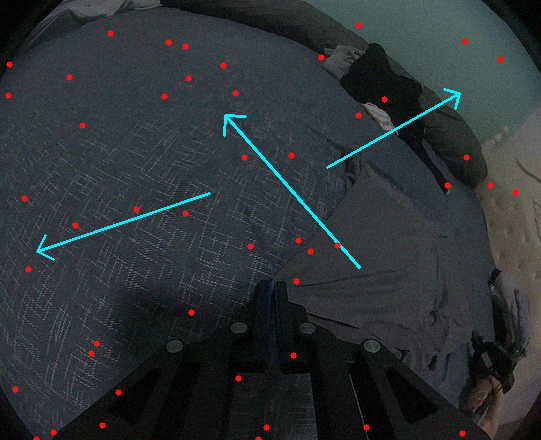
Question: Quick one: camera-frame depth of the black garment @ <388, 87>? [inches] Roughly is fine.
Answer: approximately 18 in

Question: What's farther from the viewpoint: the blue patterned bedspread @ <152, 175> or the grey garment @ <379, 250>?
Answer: the grey garment

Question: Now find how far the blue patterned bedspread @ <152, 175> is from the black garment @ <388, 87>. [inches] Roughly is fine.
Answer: approximately 27 in

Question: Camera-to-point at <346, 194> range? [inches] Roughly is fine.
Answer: approximately 8 in

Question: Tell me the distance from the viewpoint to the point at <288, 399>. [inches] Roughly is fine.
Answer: approximately 4 in

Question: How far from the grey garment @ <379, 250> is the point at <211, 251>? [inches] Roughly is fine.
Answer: approximately 6 in

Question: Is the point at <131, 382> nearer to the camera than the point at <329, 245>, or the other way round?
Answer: the point at <131, 382>

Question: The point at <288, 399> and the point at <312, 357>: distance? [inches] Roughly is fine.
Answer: approximately 3 in

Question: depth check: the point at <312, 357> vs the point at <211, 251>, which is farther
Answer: the point at <211, 251>

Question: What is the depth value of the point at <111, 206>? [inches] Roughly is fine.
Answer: approximately 4 in

